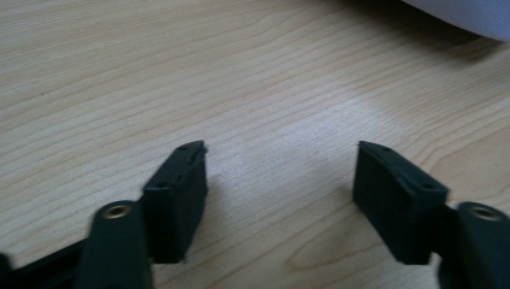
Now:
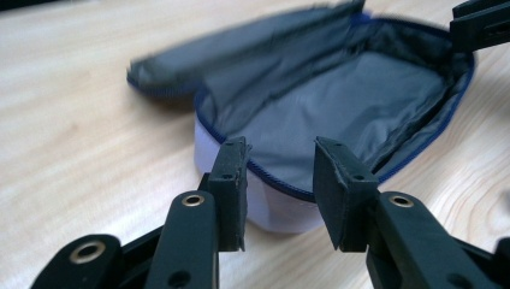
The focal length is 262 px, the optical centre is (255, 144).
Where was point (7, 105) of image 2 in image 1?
out of view
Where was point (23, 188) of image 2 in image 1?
out of view
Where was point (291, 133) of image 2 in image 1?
out of view
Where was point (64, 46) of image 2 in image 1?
out of view
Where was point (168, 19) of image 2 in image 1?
out of view
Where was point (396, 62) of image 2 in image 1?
out of view
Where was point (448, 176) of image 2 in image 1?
out of view
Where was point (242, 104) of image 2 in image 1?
out of view
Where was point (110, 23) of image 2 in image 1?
out of view
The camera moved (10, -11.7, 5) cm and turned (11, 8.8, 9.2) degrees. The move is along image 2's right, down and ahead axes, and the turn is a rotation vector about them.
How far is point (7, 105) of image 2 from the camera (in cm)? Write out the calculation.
In image 1: out of view, so can't triangulate
Estimated depth: about 20.8 cm
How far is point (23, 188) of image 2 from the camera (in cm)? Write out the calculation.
In image 1: out of view, so can't triangulate
Estimated depth: about 16.0 cm
